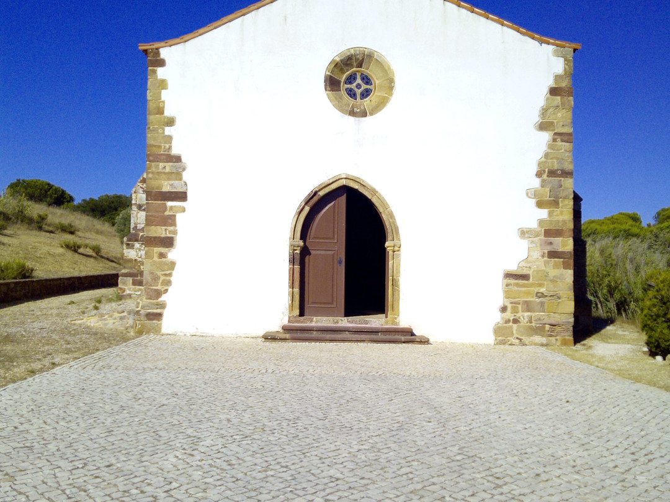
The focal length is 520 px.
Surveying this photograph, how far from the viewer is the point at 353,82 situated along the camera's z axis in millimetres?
8875

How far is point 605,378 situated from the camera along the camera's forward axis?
630 centimetres

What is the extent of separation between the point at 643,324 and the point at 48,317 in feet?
33.6

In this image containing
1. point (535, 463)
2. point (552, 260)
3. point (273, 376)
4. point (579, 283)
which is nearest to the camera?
point (535, 463)

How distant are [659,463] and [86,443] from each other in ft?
13.2

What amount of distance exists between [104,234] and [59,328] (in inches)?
809

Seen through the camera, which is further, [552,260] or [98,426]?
[552,260]

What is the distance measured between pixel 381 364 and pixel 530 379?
1.81m

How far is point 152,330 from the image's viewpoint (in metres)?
8.62

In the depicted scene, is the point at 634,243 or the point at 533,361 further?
the point at 634,243

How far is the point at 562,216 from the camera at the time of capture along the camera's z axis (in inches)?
335

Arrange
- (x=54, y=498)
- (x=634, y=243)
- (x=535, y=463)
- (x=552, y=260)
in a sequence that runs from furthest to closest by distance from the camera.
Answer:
(x=634, y=243) → (x=552, y=260) → (x=535, y=463) → (x=54, y=498)

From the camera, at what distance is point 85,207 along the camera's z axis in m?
45.0

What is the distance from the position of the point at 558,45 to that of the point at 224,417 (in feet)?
25.9

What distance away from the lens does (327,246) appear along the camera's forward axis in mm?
9031

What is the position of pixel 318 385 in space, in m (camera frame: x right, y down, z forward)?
(-0.18, 1.43, 5.56)

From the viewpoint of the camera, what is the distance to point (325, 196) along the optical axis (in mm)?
8906

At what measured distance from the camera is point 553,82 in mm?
8641

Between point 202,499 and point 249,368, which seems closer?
point 202,499

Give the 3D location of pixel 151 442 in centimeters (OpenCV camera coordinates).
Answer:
(-133, 138, 377)

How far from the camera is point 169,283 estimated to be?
8617 mm

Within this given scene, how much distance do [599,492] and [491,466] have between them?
0.65 metres

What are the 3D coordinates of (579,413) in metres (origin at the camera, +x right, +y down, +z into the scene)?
(2.24, 1.49, 4.77)
